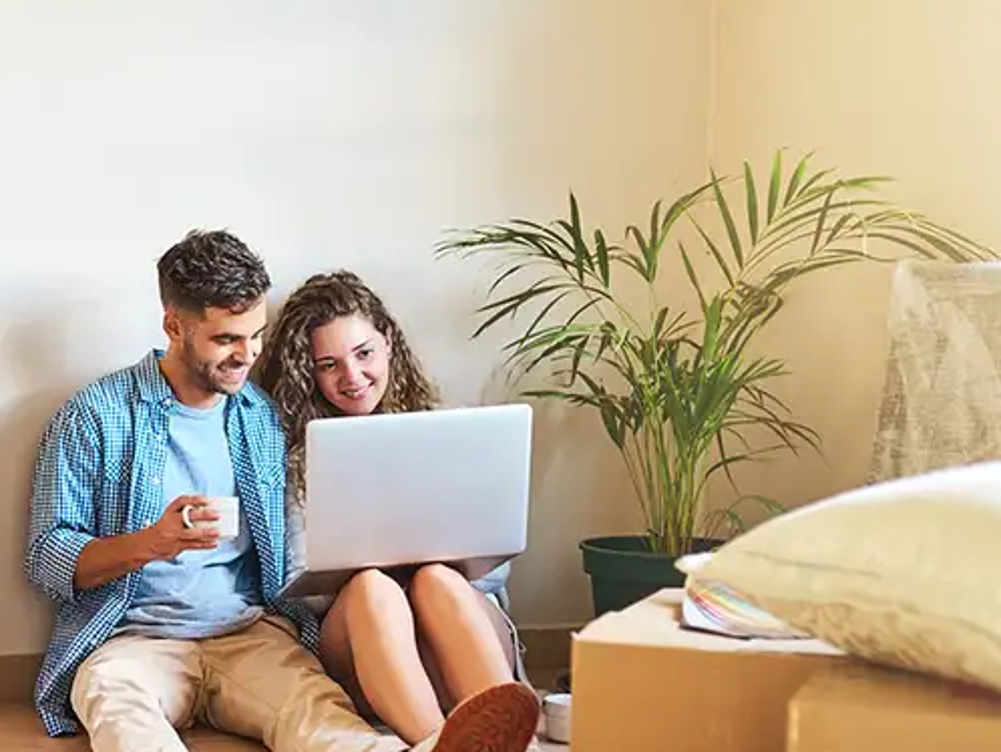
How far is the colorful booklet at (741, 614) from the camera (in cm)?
211.9
